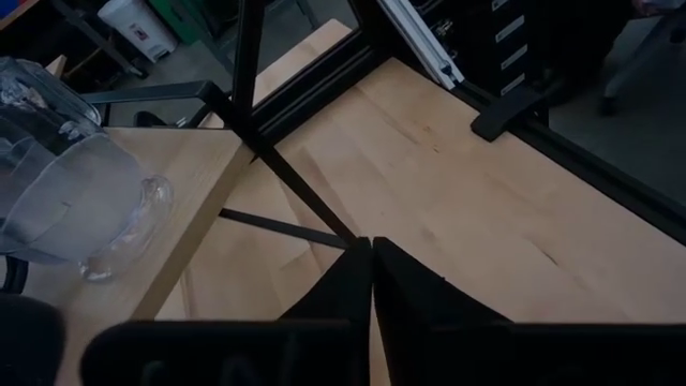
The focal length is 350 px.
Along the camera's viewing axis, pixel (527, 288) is 21.8 cm out.
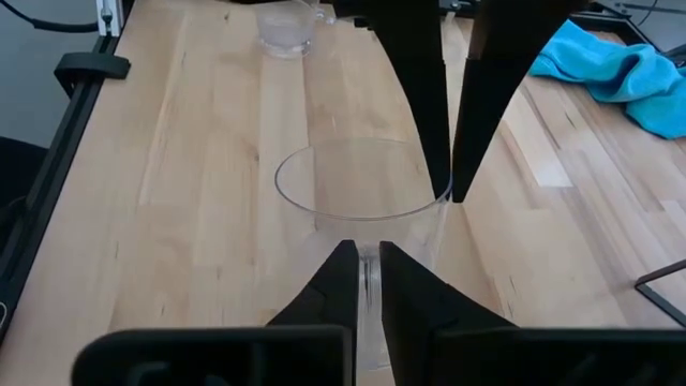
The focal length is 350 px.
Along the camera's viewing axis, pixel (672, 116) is 42.9 cm out.
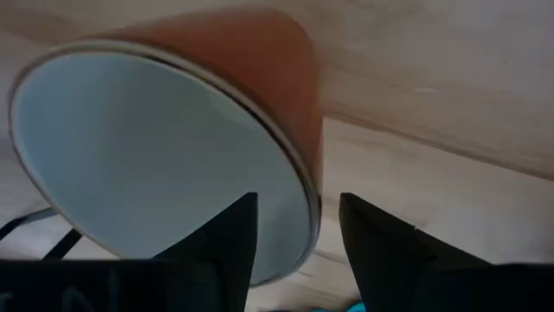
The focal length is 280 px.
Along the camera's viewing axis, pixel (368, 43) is 15.4 cm out.
